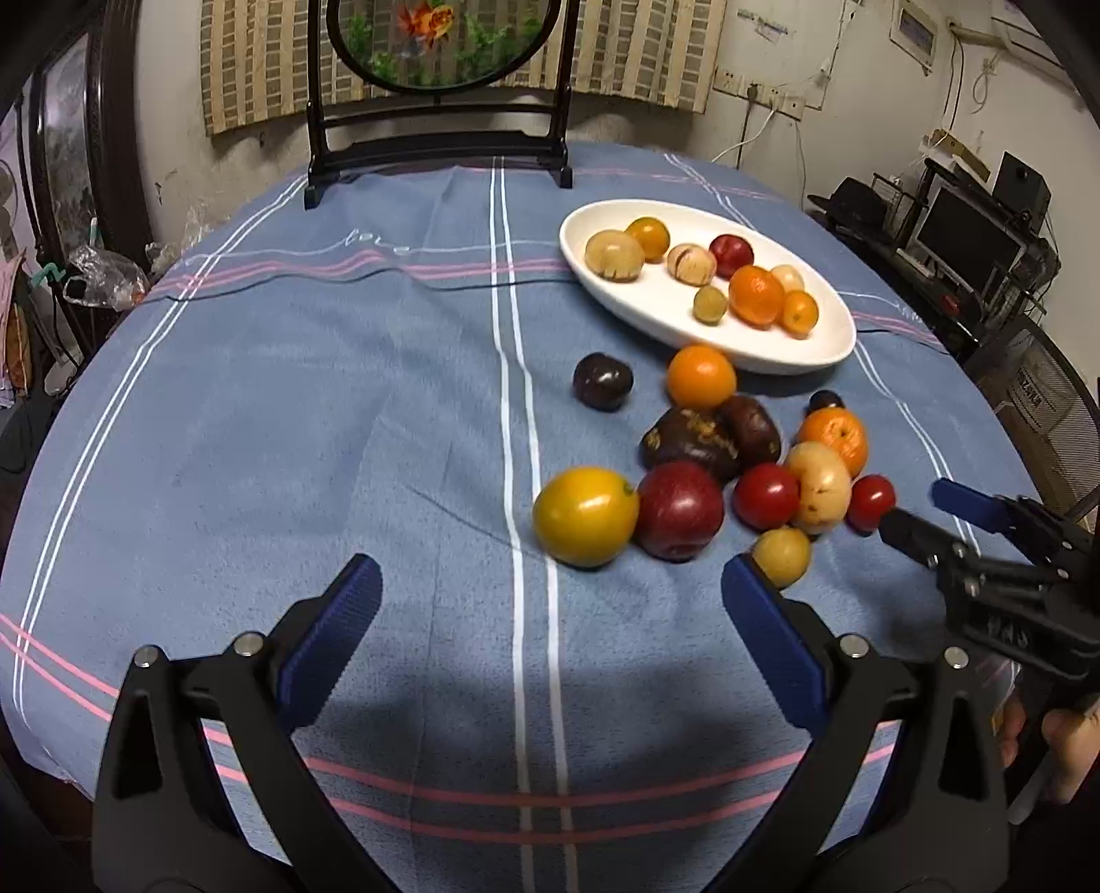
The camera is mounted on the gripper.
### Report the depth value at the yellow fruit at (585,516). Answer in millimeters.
146 mm

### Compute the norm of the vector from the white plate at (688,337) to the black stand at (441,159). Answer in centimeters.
50.7 cm

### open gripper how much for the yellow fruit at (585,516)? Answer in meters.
0.039 m

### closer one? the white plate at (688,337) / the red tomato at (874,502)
the red tomato

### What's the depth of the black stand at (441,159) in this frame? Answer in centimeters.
50.7 cm

